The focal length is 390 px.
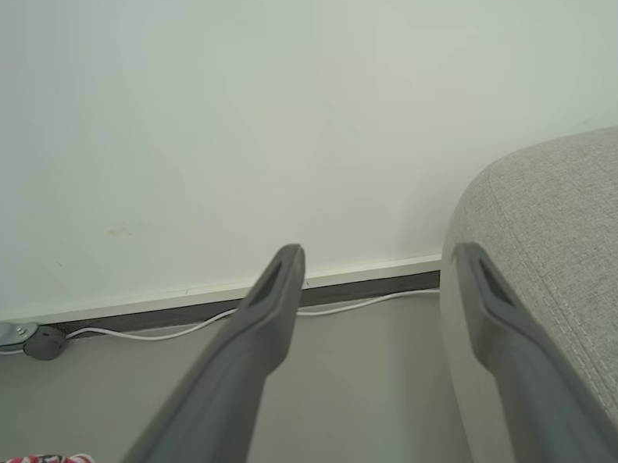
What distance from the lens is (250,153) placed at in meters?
0.47

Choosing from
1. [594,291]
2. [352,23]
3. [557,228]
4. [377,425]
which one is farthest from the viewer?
[377,425]

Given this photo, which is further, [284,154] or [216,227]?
[216,227]

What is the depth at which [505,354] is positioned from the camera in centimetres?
7.5

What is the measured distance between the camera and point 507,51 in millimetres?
375

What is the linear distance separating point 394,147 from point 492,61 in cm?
14.1

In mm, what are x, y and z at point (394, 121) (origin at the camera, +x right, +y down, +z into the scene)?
(100, -128, 435)

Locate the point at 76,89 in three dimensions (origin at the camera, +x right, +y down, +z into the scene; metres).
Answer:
(-0.245, -0.151, 0.438)

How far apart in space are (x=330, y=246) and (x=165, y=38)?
0.32 m

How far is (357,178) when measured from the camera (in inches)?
19.07

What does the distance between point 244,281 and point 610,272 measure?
0.49m

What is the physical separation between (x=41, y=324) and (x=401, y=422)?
1.862 feet

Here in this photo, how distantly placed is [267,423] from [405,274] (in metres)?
0.27

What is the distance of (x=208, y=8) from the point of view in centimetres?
37.8

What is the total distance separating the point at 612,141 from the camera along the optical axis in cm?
24.8

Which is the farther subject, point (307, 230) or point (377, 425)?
point (307, 230)

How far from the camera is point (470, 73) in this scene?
0.39 m

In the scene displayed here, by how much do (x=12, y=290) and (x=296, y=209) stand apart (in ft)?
1.49

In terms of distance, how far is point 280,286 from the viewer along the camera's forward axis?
0.10 m

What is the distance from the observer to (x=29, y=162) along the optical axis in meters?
0.50

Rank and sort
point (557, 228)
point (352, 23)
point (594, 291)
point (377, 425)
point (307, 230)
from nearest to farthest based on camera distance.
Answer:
point (594, 291), point (557, 228), point (352, 23), point (377, 425), point (307, 230)

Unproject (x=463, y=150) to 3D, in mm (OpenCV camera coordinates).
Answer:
(190, -100, 450)
